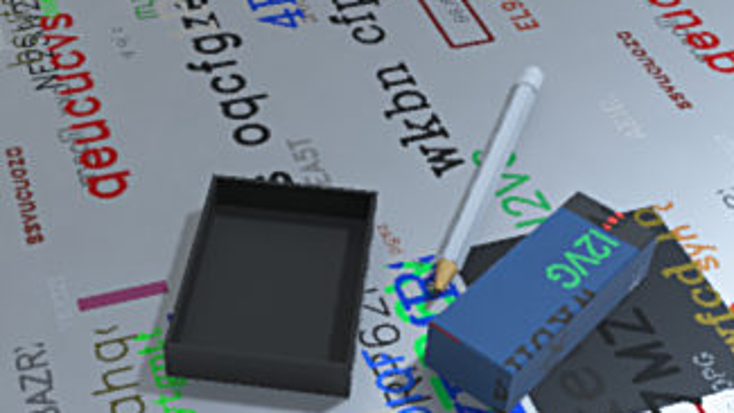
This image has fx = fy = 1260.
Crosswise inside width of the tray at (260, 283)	5.2 centimetres
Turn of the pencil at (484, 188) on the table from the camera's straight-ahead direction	17°
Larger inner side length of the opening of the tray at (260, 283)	7.3 centimetres
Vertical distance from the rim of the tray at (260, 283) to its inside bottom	1.2 centimetres
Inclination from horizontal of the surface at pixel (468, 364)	89°
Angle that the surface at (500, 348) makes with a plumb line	89°
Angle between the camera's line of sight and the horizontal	43°
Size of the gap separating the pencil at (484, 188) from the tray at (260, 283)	2.1 centimetres
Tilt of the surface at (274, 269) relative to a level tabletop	0°
